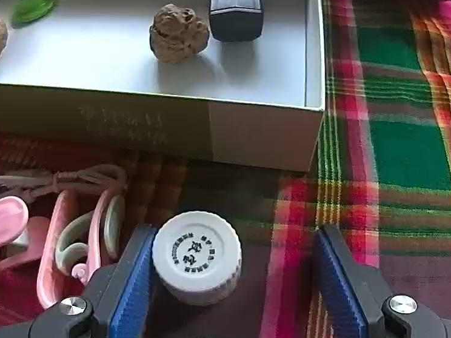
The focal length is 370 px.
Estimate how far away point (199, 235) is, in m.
0.109
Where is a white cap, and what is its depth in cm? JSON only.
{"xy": [198, 258], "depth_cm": 10.6}
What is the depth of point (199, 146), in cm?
13.9
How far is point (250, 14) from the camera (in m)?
0.177
